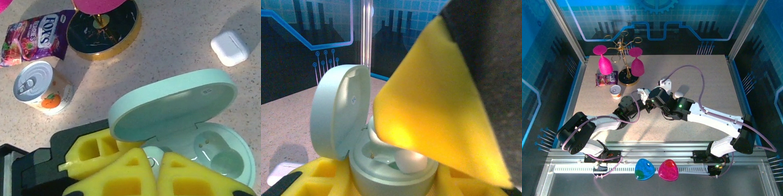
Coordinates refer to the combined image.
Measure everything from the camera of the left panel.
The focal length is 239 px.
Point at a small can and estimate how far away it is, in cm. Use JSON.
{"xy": [41, 87], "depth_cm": 37.7}
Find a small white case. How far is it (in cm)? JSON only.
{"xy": [229, 47], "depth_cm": 35.9}
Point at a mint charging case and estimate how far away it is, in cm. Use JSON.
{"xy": [226, 157], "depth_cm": 11.1}
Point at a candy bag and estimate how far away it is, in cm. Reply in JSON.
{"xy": [32, 38], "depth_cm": 48.0}
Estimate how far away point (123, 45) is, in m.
0.435
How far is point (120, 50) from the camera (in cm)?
43.9
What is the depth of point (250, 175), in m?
0.105
